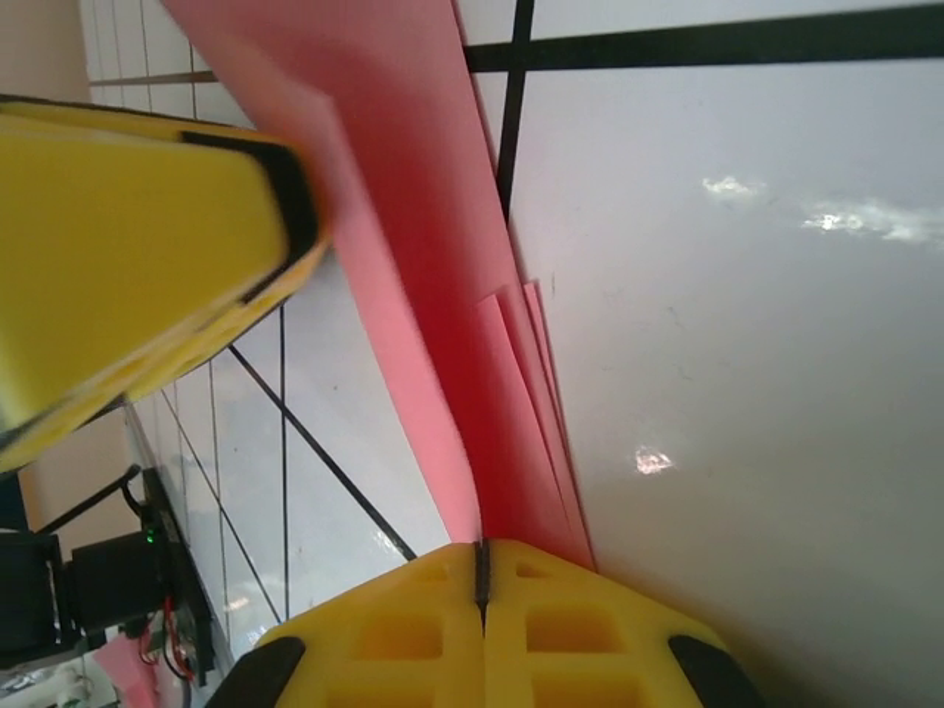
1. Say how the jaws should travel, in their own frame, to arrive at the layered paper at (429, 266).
0.9 centimetres to the left, then 4.4 centimetres up, then 2.3 centimetres forward.
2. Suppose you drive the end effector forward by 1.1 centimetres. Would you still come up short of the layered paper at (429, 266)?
Yep.
